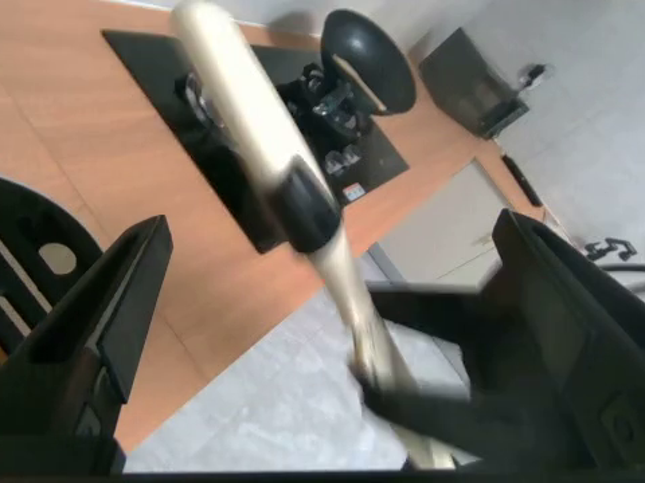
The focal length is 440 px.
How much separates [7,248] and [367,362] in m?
0.180

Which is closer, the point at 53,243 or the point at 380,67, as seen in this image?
the point at 53,243

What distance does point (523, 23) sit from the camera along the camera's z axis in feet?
6.155

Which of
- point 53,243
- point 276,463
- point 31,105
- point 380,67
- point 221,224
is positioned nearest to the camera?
point 53,243

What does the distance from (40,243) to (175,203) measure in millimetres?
334

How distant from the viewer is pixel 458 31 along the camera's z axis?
1802 millimetres

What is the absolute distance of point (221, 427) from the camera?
4.312 ft

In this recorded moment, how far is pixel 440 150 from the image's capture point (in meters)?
1.526

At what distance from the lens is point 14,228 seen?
0.691 feet

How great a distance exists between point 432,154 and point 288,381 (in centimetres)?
94.9

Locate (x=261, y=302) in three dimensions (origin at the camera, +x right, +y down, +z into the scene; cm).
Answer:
(-8.3, 8.0, 57.3)

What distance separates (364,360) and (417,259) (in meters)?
1.968

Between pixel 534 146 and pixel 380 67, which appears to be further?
pixel 534 146

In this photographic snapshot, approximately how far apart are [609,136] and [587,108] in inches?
6.04

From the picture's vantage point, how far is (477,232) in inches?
76.03

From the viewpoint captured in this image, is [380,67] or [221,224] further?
[380,67]

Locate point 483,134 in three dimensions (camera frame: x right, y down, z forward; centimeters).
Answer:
(70.6, -47.7, 199.1)

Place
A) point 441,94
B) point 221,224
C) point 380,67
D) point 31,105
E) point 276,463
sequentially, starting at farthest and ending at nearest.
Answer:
1. point 441,94
2. point 276,463
3. point 380,67
4. point 221,224
5. point 31,105

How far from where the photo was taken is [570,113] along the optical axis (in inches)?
76.75

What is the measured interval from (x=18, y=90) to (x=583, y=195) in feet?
7.198

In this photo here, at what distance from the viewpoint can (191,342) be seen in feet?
1.548

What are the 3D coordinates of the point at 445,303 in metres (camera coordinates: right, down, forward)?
(0.057, 0.029, 0.210)

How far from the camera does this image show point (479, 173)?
6.105 ft
